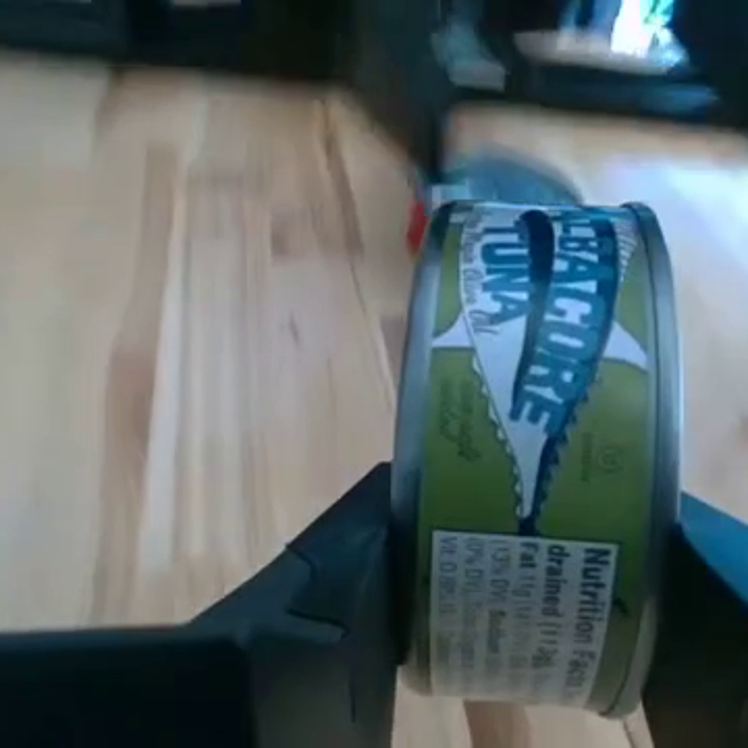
Query: Verify: width of the can at (535, 489) > 2 cm? Return a boolean.
Result: True
Query: How long does the can at (535, 489) measure from end to end?
Result: 6.8 cm.
Query: what depth is the can at (535, 489) at
Result: 8.0 cm.
